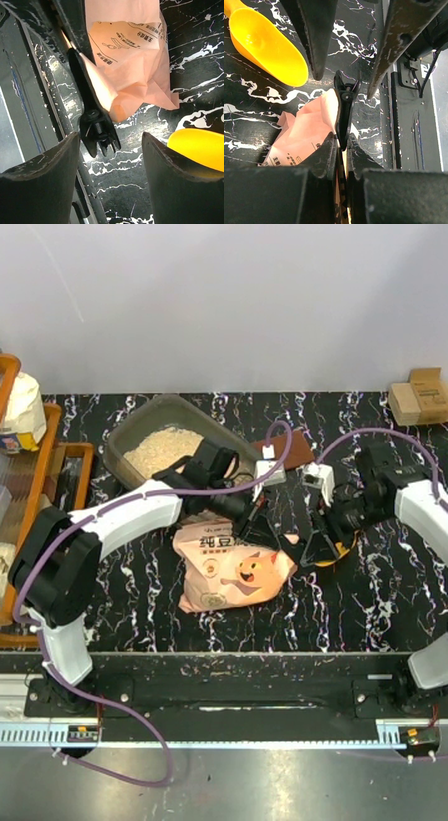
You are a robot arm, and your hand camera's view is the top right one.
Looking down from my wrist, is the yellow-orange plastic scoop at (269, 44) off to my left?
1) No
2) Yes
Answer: 2) Yes
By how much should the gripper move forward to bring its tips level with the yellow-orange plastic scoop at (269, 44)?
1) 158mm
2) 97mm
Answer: 1) 158mm
